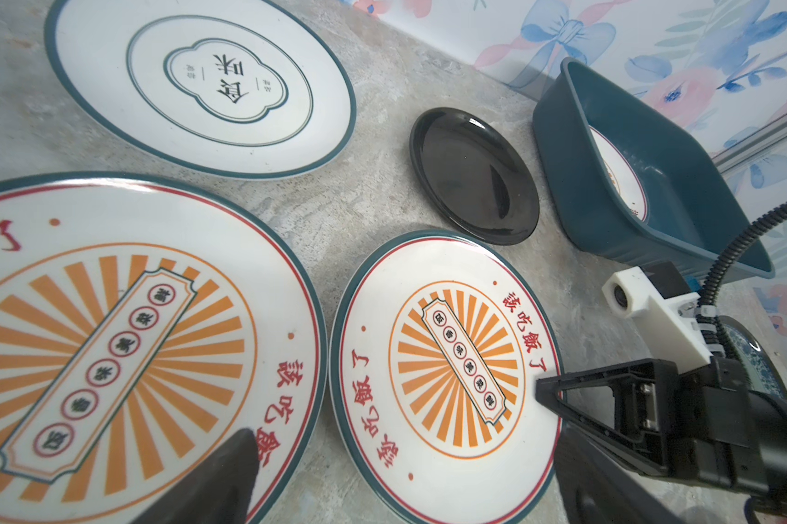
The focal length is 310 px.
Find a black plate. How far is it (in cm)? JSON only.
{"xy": [473, 174], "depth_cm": 31.6}
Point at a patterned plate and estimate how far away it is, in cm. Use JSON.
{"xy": [442, 343], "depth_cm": 22.4}
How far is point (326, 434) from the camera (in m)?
0.171
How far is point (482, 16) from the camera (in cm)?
40.5
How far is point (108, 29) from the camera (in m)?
0.198
